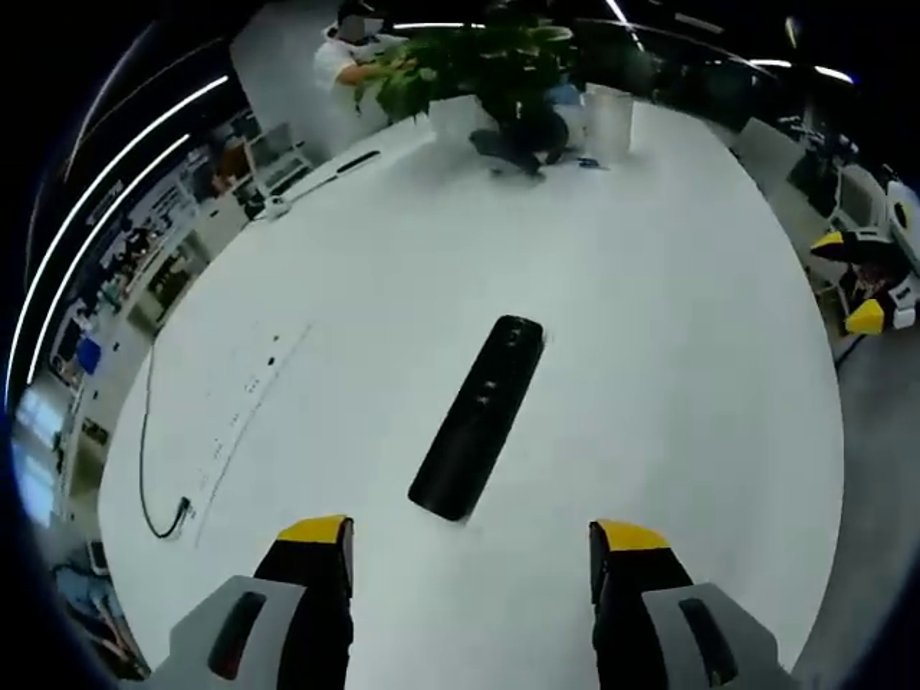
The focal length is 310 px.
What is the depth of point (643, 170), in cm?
37.4
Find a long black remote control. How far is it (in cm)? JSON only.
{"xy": [452, 477], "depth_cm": 18.2}
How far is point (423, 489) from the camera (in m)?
0.18
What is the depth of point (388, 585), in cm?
16.0
